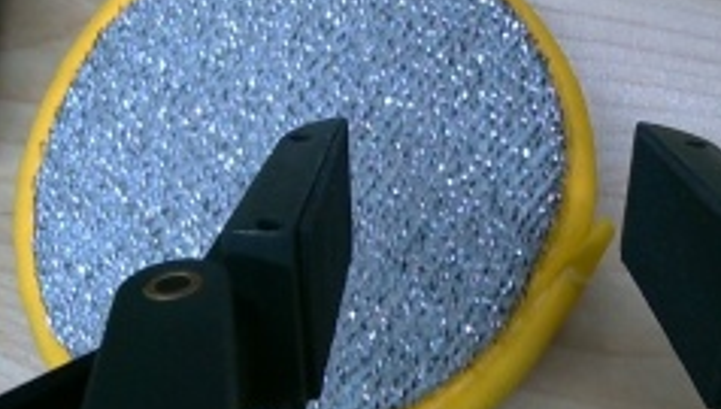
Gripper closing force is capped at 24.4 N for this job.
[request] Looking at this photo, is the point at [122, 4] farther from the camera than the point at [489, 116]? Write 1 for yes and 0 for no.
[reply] 1
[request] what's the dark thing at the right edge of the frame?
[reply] It's one of the gripper's black jaws.
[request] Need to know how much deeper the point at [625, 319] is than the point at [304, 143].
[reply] 36mm
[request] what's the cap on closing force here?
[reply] The closing force is capped at 24.4 N.
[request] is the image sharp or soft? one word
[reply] Soft
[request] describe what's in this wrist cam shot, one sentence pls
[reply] Two black gripper jaws are open above a round, sparkly silver pad with a yellow rim, lying on a pale wood-grain surface.
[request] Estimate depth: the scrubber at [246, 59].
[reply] 138mm
